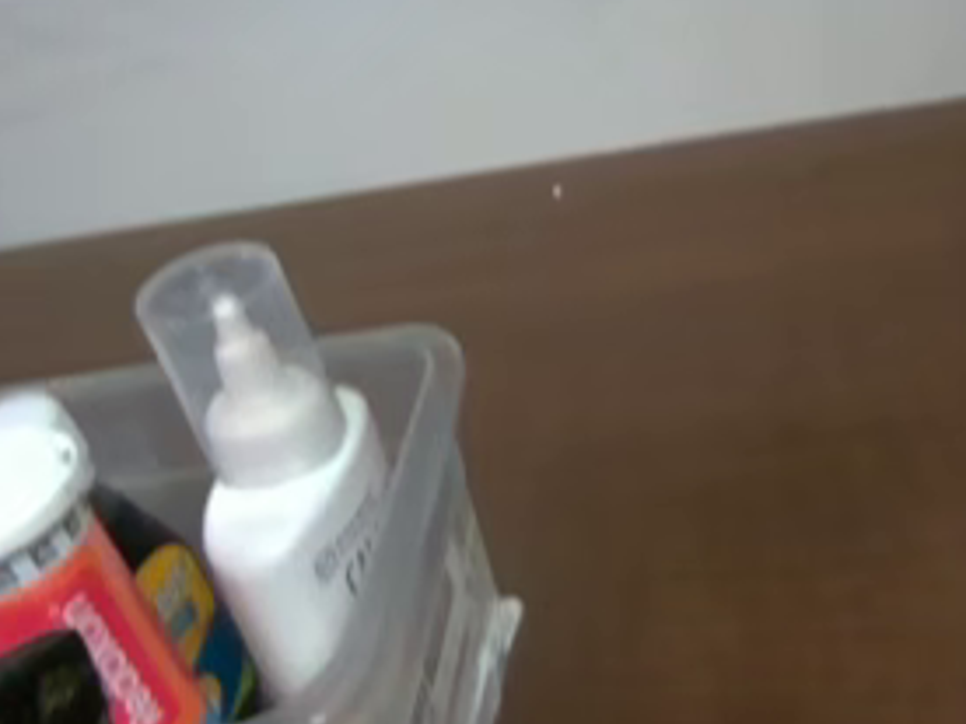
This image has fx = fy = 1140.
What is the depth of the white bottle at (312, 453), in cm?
24.9
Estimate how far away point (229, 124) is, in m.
0.640
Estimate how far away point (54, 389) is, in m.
0.318
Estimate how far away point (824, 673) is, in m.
0.302
